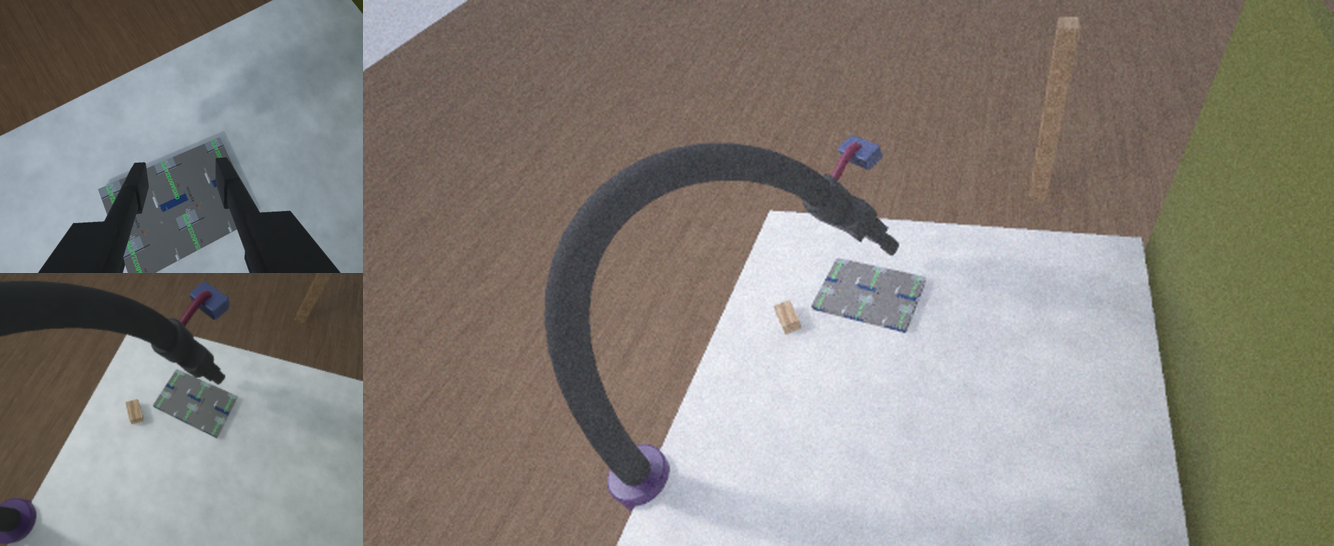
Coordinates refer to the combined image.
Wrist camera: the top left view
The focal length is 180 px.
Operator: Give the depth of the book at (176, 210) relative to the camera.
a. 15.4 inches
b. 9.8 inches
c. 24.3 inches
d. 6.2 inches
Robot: b. 9.8 inches
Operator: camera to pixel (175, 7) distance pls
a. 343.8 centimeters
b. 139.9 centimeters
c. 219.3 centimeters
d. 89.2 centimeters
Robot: b. 139.9 centimeters
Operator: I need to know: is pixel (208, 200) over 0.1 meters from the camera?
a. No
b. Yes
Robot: b. Yes
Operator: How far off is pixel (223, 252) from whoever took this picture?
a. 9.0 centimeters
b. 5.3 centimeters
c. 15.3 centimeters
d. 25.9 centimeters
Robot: d. 25.9 centimeters
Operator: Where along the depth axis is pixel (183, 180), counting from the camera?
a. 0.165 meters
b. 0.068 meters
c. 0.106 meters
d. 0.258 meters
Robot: d. 0.258 meters
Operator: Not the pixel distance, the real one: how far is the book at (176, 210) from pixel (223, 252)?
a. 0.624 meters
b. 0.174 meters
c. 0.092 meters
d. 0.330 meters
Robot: c. 0.092 meters
